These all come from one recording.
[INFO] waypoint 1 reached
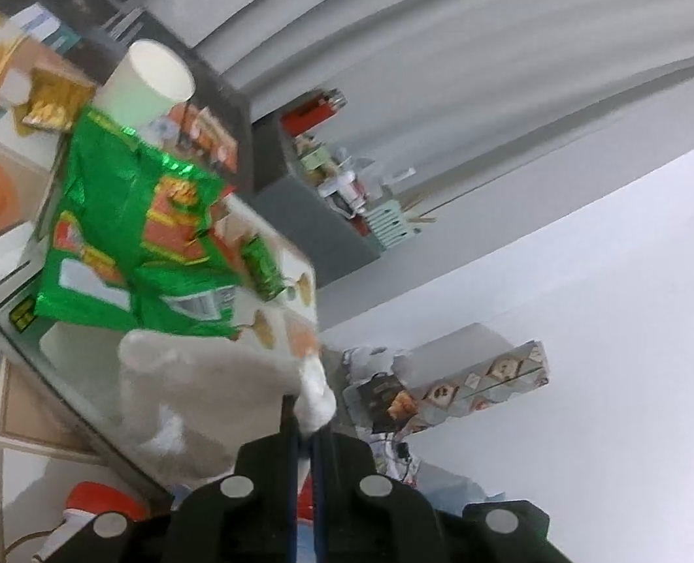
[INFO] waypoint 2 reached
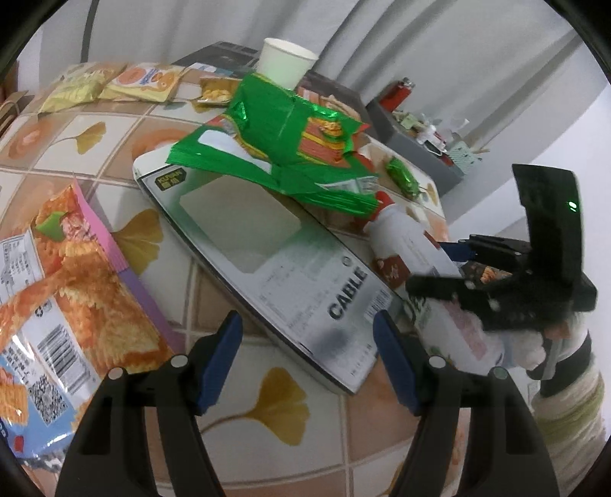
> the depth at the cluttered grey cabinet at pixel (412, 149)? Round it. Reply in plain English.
Its depth is about 81 centimeters.
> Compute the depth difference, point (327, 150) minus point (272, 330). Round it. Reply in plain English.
About 11 centimeters further away.
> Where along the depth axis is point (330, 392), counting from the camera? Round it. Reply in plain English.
I'd estimate 14 centimeters.
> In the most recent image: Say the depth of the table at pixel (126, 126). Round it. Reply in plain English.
I'd say 15 centimeters.
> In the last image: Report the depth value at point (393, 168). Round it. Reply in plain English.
The depth is 31 centimeters.
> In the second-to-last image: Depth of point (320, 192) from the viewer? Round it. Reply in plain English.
110 centimeters or so.
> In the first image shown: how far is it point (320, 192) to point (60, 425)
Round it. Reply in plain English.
Just about 98 centimeters.
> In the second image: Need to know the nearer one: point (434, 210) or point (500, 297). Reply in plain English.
The closer one is point (500, 297).
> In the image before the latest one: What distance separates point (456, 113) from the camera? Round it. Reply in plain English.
That's 130 centimeters.
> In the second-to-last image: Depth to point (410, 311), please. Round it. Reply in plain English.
That's 159 centimeters.
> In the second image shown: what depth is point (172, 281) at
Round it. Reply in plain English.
It's roughly 12 centimeters from the lens.
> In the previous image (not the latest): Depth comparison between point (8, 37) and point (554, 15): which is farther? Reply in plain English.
Point (554, 15), it's more distant.
